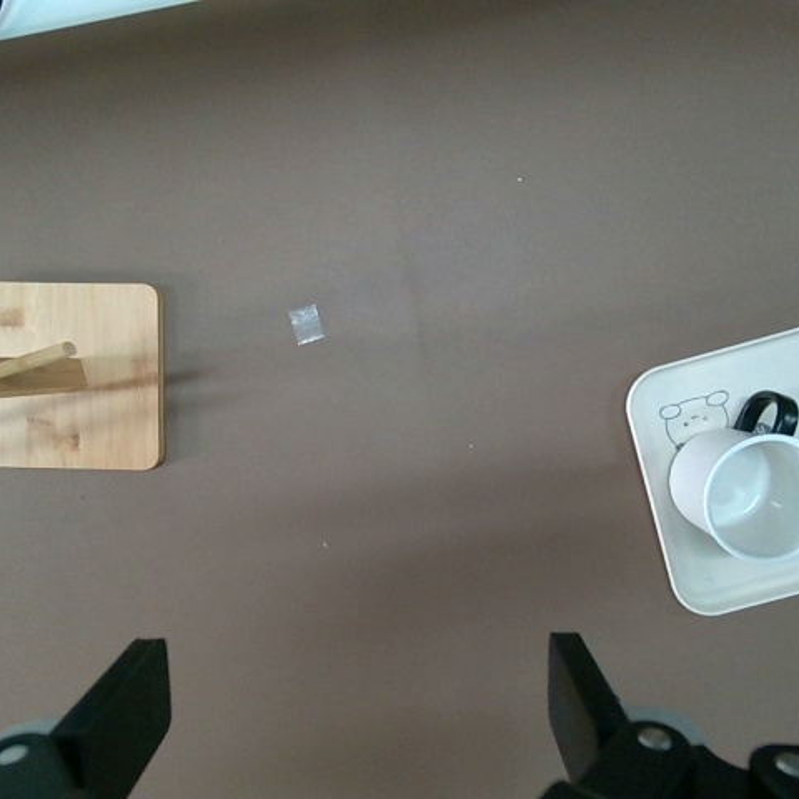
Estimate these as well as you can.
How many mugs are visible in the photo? One mug
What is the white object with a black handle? It is a mug lying on its side.
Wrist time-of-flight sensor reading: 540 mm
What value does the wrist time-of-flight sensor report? The wrist time-of-flight sensor reports 540 mm.
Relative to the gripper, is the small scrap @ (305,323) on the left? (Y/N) Y
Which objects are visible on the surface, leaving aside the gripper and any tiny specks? Wooden stand, tape scrap, tray, mug, pale object at the corner
